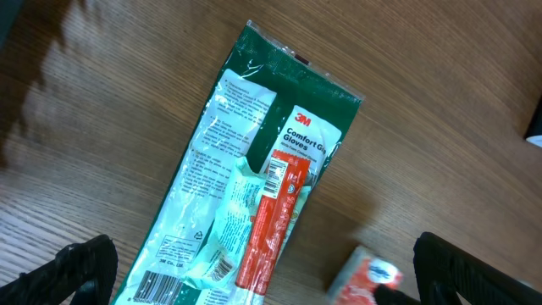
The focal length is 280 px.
camera-to-spot at pixel [108, 23] distance (cm): 22.6
3D dist the spot at pixel [491, 239] to the spot at pixel [448, 34] (cm): 28.0
depth to the spot at pixel [152, 196] (cm): 25.3
closest between the spot at pixel [445, 73] and the spot at pixel [491, 239]: spot at pixel [445, 73]
the spot at pixel [470, 151] depth (from camera) (cm): 34.3
distance camera to the spot at pixel [448, 34] (cm): 31.3
depth at the spot at pixel [185, 103] (cm): 25.0
